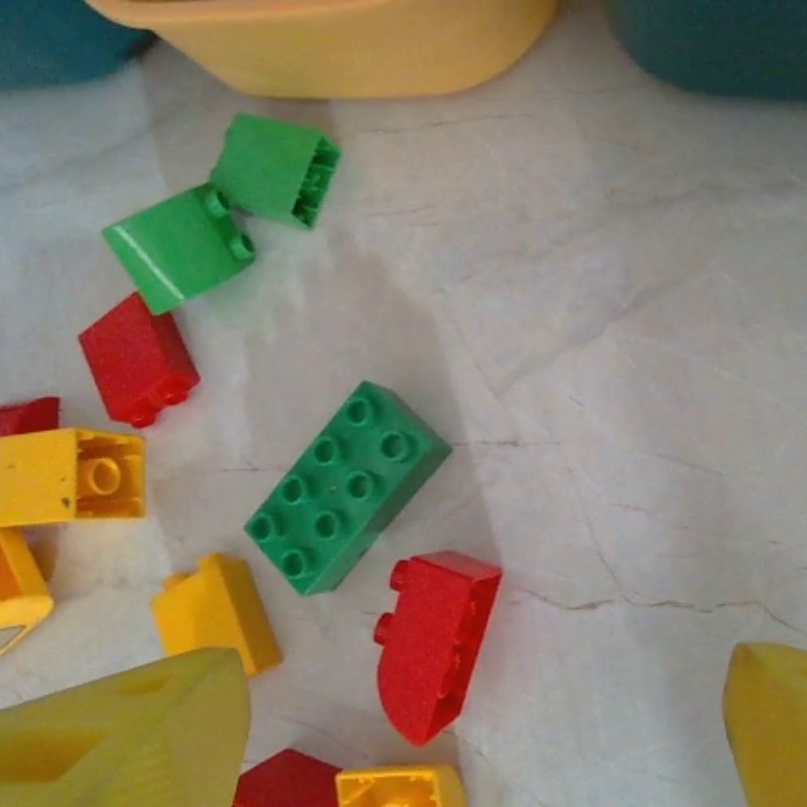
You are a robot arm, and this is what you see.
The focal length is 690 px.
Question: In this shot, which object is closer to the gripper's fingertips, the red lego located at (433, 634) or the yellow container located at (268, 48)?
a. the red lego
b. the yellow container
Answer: a.

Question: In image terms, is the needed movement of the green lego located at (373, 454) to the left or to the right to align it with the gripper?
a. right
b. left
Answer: a.

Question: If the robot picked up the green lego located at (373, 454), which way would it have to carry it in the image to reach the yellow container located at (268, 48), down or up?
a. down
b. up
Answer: b.

